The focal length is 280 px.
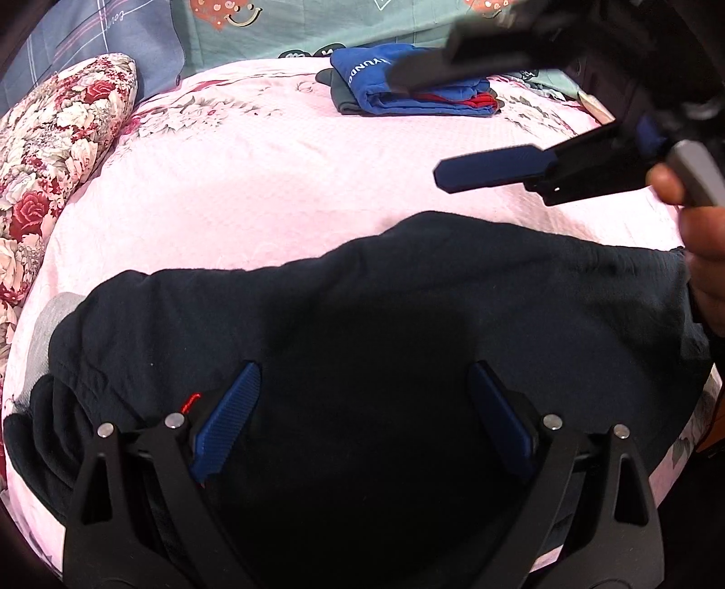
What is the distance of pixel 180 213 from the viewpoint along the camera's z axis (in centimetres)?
19.0

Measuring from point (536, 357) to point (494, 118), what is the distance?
15.26 inches

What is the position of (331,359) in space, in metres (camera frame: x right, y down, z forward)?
(-0.012, 0.028, 0.110)

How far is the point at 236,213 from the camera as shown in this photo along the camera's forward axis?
0.618 ft

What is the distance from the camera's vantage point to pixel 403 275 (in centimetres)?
12.6

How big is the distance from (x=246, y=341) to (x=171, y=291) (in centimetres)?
4.8

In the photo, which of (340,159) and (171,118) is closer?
(340,159)

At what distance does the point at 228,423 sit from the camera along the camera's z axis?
2.96 inches

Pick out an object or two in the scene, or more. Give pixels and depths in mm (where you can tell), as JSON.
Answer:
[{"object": "floral pillow", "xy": [50, 150]}, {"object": "pink bed sheet", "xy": [272, 181], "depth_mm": 211}]

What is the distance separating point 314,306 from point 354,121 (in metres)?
0.26

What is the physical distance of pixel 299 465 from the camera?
3.49 inches

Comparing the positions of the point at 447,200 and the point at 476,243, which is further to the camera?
the point at 447,200

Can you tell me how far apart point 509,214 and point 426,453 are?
0.623ft

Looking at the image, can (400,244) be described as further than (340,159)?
No

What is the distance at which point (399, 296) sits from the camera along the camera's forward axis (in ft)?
0.41

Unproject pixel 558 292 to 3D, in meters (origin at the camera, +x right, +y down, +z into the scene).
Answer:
(0.118, 0.002, 0.137)

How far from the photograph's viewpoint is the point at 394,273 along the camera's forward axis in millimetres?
126

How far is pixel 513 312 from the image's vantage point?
0.13 m
